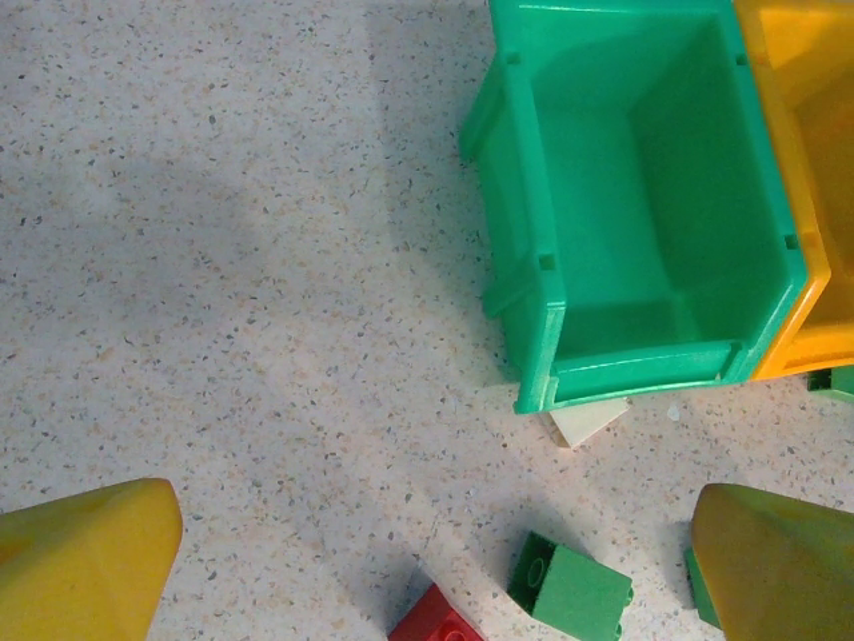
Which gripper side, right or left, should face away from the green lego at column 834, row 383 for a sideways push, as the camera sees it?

left

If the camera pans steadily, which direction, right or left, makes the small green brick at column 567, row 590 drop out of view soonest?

left

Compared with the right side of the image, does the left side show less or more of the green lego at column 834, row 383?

less

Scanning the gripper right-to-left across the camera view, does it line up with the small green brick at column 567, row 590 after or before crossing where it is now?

before

